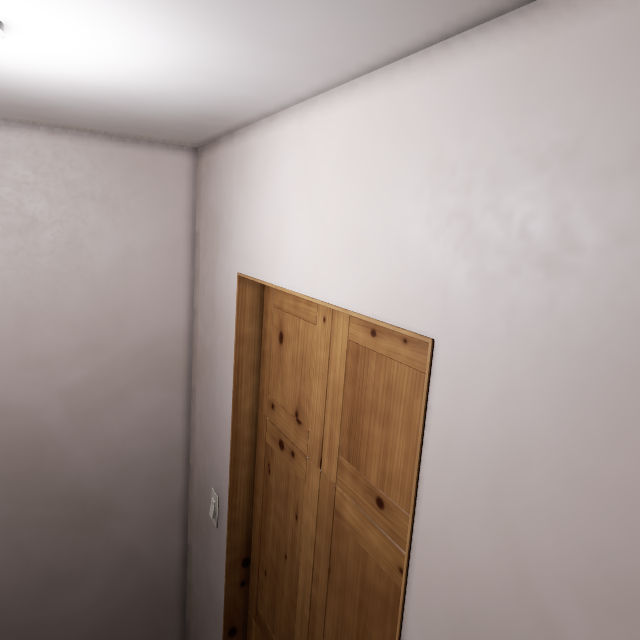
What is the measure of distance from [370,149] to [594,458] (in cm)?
57.0

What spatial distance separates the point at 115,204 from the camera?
1739 millimetres

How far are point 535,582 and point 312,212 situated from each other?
0.738 m

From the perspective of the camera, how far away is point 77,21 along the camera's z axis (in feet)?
2.289

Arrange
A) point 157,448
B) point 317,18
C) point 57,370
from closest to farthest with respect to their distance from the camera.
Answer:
1. point 317,18
2. point 57,370
3. point 157,448

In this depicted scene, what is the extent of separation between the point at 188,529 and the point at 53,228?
1.295 m

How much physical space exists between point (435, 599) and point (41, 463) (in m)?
1.585

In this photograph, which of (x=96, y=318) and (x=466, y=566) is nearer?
(x=466, y=566)

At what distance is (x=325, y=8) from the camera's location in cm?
60.0

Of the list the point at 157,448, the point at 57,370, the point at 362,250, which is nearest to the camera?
the point at 362,250

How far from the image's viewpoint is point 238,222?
143.9 cm

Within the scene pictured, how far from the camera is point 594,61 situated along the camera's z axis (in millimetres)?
487

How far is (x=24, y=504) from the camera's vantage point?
5.870ft

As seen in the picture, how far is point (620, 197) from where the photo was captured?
46.7cm

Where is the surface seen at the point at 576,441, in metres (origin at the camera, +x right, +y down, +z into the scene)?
(0.262, 0.124, 0.512)

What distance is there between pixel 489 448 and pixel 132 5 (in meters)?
0.710

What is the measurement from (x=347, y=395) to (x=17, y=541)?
59.01 inches

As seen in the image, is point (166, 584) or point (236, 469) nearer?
point (236, 469)

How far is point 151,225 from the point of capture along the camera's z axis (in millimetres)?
1806

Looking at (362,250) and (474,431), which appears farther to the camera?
(362,250)

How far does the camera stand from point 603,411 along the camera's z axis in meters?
0.486

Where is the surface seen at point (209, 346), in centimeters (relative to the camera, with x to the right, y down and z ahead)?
(-38.4, 9.2, 174.2)

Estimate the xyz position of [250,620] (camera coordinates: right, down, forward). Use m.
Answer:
(-0.229, 0.990, 1.654)
